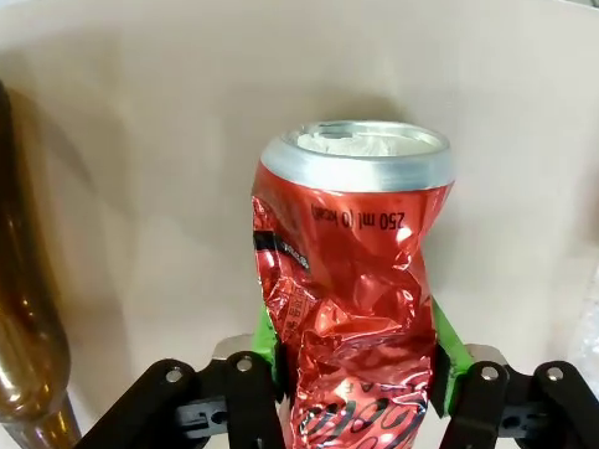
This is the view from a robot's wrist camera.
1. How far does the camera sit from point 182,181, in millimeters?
141mm
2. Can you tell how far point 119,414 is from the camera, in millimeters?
87mm
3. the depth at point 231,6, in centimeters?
12.2cm
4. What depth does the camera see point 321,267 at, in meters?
0.111m
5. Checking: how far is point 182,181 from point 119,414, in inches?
3.1in
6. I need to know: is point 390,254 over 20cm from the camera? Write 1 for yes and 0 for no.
0
